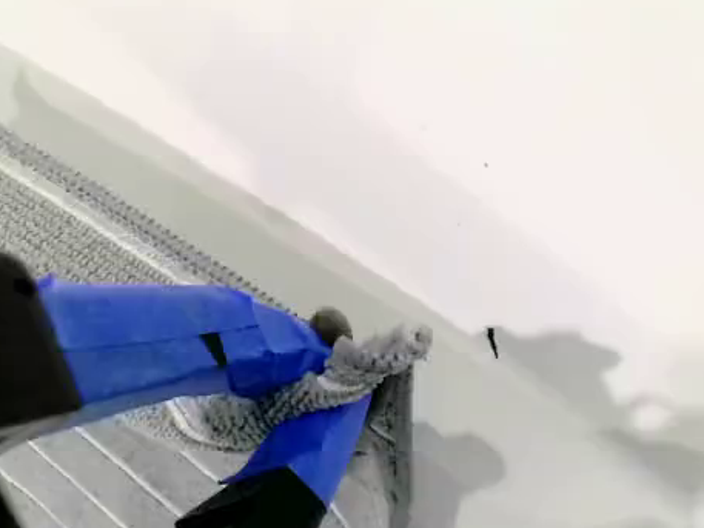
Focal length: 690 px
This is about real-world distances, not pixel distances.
I'd like to know the distance between the spot at (647,194) and the spot at (615,70).

2.9 cm.

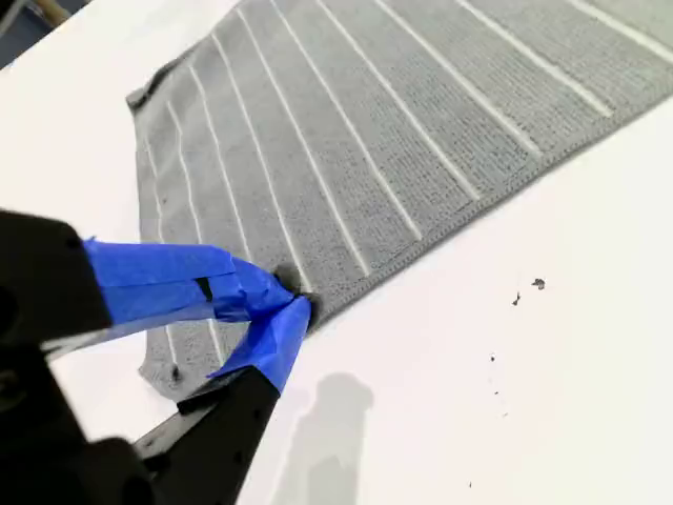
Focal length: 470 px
I'd like to know the distance between the spot at (386,208) and the towel at (401,125).

4.8 cm.

